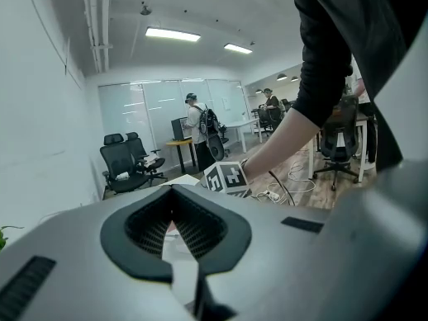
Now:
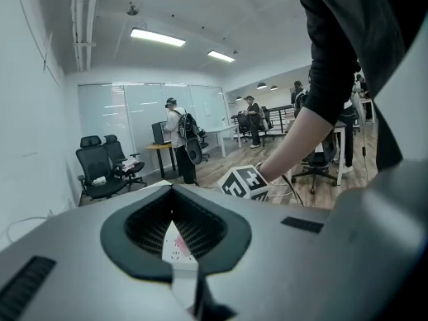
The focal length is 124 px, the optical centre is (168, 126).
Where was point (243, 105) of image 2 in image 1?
[262, 98]
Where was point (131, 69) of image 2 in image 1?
[148, 68]
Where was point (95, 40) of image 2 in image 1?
[111, 42]
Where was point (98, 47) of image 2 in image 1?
[115, 48]
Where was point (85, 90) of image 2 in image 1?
[105, 90]
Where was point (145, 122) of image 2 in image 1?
[165, 119]
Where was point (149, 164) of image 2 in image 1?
[169, 160]
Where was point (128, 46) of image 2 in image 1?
[144, 45]
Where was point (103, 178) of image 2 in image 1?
[126, 174]
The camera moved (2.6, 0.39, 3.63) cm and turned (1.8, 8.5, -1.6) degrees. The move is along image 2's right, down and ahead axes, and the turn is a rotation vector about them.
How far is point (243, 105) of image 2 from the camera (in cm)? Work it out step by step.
Same point in image 1: (262, 98)
Lens distortion: too large to triangulate
Depth ≈ 509.3 cm
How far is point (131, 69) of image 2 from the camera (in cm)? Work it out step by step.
Same point in image 1: (148, 68)
Lens distortion: small
With the camera's turn undone = (148, 68) rotated by (-1.8, -8.5, 1.6) degrees = (131, 70)
Parallax in y = 70 - 69 = 1 px, too small to triangulate
Depth ≈ 315.1 cm
